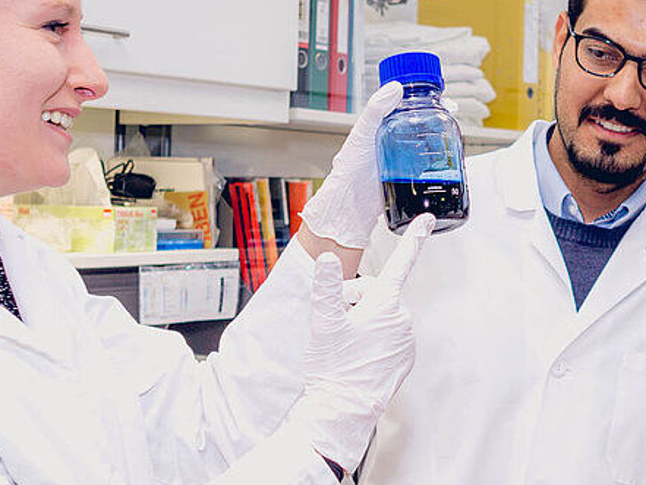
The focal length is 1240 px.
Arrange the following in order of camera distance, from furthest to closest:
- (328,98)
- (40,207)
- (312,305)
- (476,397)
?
(328,98) → (40,207) → (476,397) → (312,305)

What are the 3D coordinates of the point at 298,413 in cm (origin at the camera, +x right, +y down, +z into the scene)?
(-2, 16, 114)

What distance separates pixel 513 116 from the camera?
9.40 feet

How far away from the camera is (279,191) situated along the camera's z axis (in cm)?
255

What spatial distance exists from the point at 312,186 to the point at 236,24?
43cm

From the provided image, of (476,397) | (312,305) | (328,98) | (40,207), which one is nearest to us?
(312,305)

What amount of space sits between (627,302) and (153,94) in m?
0.96

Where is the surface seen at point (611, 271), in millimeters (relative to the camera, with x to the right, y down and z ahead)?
(369, 37, 1571)

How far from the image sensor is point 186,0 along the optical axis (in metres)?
2.21

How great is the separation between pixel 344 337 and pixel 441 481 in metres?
0.36

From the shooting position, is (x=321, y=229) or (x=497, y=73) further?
(x=497, y=73)

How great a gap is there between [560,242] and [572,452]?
0.99 ft

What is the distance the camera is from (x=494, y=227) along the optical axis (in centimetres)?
162

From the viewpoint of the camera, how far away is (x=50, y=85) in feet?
3.78

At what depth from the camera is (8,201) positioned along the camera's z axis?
2.10 m

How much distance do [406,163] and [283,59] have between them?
3.59 feet

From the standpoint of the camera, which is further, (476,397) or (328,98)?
(328,98)

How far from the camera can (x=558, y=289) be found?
1.56m

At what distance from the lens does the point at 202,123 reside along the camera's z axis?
256cm

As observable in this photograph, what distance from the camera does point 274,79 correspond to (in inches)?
92.8

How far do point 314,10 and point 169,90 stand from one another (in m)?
0.40

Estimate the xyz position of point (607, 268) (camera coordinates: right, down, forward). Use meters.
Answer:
(0.36, 0.03, 1.57)

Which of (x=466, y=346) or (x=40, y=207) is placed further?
(x=40, y=207)
